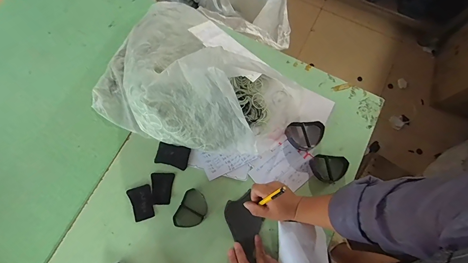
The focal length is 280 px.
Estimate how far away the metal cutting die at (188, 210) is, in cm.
61.8
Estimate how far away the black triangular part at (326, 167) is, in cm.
64.3
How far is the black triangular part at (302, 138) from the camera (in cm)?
66.7
